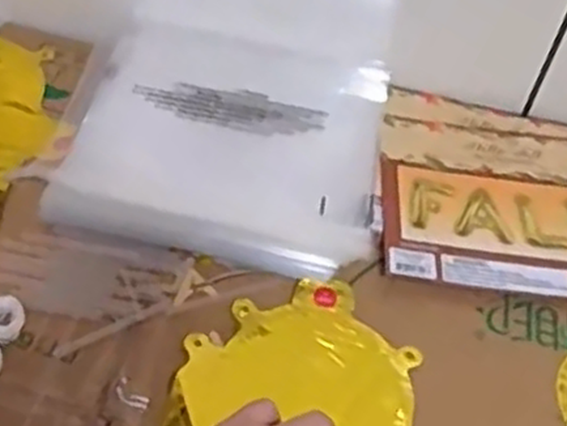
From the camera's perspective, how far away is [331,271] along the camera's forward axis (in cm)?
56.0

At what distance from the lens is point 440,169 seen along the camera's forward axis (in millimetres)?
644

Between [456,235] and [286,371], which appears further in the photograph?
[456,235]

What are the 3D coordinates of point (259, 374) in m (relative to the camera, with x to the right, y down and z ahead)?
(-0.015, 0.099, 0.511)

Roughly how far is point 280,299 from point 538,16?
12.90 inches

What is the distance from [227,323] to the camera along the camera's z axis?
533 millimetres

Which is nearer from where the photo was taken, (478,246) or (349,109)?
(478,246)

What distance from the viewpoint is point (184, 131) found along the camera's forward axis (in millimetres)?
614

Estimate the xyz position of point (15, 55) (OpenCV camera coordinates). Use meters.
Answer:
(-0.232, -0.136, 0.717)

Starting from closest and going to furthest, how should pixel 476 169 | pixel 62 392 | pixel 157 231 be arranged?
pixel 62 392
pixel 157 231
pixel 476 169

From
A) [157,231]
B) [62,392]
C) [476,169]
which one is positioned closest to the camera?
[62,392]

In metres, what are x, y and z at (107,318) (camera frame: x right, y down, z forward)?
(-0.112, 0.067, 0.527)

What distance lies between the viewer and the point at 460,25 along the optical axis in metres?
0.688

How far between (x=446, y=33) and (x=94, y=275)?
34.9cm

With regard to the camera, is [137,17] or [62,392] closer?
[62,392]

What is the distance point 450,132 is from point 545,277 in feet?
0.487

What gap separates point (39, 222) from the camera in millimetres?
563

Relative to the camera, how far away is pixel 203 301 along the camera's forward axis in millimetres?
544

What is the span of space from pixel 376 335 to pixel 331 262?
0.187 feet

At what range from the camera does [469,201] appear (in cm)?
62.5

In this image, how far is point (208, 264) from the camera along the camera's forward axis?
0.570 m

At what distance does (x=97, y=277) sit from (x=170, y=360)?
0.077 meters

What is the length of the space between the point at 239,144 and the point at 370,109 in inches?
4.67
